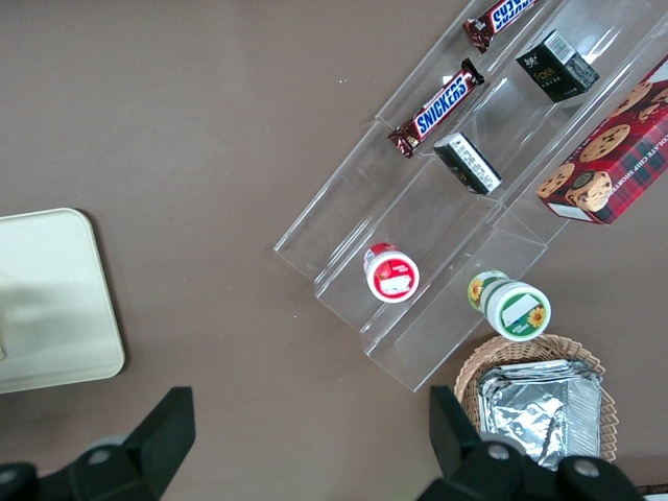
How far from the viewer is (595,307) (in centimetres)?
64.3

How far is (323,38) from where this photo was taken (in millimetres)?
558

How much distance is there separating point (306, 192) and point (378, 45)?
222 millimetres

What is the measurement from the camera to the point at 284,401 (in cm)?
65.2

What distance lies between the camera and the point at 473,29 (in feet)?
1.716

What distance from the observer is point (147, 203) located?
593 millimetres

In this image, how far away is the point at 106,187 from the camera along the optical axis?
58.6 cm

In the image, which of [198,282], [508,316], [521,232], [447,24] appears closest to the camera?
[508,316]

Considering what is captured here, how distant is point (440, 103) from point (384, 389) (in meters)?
0.431

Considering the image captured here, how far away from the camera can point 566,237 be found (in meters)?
0.620

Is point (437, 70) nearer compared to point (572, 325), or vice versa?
point (437, 70)

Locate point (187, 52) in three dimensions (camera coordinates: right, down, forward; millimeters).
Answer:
(-205, -261, 557)

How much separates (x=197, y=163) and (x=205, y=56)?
141mm

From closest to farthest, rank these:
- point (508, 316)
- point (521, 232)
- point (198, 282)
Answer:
point (508, 316) < point (521, 232) < point (198, 282)

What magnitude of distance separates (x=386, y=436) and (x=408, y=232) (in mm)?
334

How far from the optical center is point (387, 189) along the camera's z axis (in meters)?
0.596

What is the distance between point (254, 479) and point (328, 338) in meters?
0.267

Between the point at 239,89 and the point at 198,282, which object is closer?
the point at 239,89

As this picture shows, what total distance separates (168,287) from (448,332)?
405 mm

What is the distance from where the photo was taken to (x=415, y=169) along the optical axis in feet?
1.937

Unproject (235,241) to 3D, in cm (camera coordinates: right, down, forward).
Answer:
(-15.4, -0.9, 60.7)

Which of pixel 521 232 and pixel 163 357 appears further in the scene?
pixel 163 357

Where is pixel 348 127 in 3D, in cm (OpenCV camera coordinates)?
(1.1, -16.8, 58.1)
